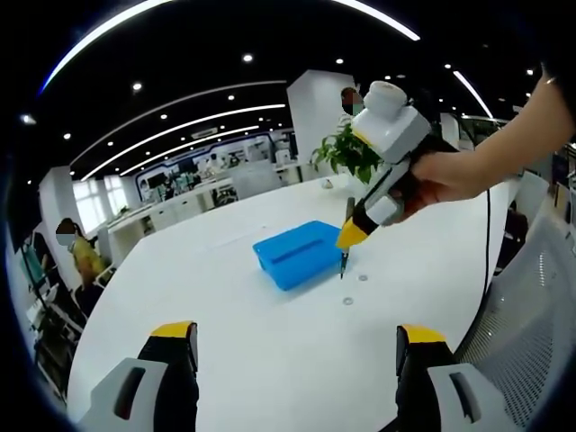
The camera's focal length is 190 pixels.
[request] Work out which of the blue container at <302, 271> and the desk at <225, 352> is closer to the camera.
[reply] desk
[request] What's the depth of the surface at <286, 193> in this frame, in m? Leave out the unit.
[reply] 1.039
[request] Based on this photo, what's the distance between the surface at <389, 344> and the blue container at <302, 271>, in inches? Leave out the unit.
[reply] 7.5
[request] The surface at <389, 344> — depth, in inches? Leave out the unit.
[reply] 7.4
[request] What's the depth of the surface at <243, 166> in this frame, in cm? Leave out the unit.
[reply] 167.4
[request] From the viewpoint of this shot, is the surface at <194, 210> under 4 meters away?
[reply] yes
